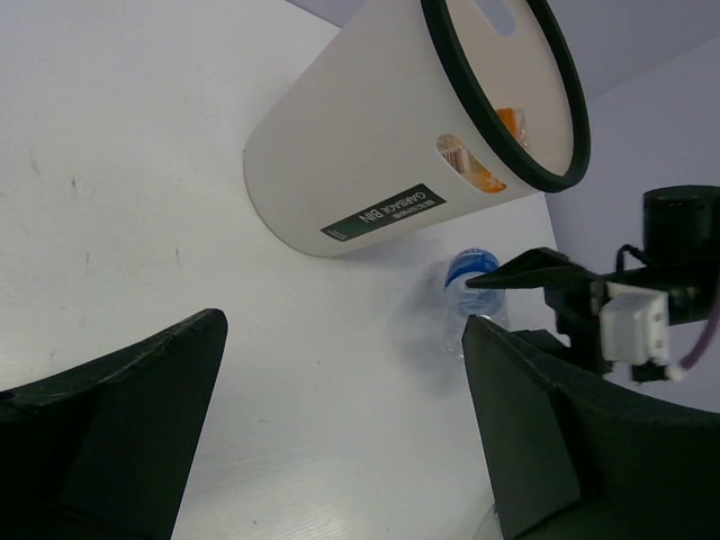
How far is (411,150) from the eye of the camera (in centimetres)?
28.0

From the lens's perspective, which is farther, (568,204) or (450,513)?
(568,204)

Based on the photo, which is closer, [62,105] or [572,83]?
[62,105]

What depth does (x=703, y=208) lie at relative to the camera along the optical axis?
0.346m

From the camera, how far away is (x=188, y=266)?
36.0cm

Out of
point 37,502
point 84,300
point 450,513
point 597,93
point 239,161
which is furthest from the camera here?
point 597,93

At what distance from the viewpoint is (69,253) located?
304mm

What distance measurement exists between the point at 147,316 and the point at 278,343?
0.374 ft

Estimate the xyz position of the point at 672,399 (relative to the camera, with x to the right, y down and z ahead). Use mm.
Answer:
(539, 217, 754)

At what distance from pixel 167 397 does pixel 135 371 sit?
18 mm

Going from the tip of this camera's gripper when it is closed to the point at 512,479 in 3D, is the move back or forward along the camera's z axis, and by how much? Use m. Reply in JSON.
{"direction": "back", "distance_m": 0.047}

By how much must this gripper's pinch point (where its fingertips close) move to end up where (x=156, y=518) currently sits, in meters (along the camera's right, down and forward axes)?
(-0.042, 0.041, -0.046)

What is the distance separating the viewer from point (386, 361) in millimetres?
481

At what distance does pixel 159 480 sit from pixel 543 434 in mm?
88

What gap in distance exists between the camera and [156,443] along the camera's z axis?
0.103m

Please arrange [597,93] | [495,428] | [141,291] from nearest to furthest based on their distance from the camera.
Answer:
1. [495,428]
2. [141,291]
3. [597,93]

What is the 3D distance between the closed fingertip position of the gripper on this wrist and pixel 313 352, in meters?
0.281

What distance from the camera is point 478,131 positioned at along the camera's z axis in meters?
0.247

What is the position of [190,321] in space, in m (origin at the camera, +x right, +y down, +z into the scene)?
(-0.051, 0.014, 0.132)

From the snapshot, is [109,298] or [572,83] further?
[572,83]

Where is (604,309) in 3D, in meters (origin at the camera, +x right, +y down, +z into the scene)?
(0.186, 0.027, 0.334)

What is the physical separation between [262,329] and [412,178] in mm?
191

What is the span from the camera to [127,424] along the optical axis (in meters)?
0.090

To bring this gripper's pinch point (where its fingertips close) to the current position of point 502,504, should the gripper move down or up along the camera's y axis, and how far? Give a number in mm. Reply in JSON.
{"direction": "down", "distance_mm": 41}

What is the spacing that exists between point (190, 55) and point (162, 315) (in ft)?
0.807

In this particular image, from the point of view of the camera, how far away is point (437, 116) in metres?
0.255

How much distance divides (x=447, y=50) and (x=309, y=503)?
1.188 ft
